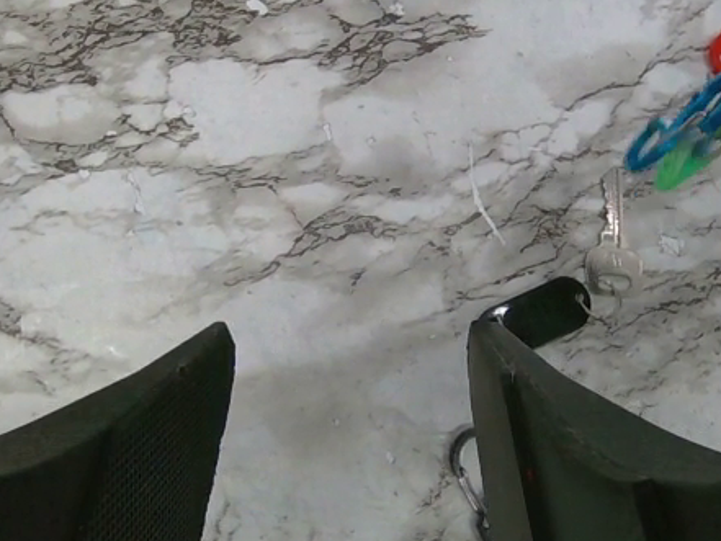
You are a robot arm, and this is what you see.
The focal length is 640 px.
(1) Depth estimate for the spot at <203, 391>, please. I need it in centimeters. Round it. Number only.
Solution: 12
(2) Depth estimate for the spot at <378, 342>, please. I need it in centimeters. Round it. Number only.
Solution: 24
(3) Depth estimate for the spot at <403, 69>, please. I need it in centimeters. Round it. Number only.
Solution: 25
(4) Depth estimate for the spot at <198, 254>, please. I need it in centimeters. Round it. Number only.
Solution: 23
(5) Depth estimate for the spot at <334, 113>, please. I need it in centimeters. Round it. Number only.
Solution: 25
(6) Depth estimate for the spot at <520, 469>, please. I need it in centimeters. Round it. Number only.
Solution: 10
